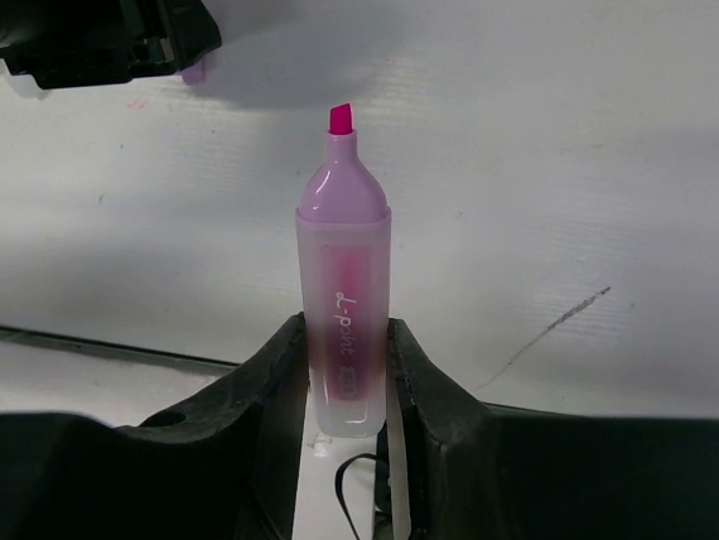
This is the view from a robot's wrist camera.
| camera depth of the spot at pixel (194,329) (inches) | 13.9 |
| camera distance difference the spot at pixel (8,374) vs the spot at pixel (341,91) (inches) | 4.7 |
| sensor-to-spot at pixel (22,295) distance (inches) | 15.0 |
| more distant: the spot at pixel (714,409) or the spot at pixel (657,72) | spot at pixel (714,409) |
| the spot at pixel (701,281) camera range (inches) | 10.5 |
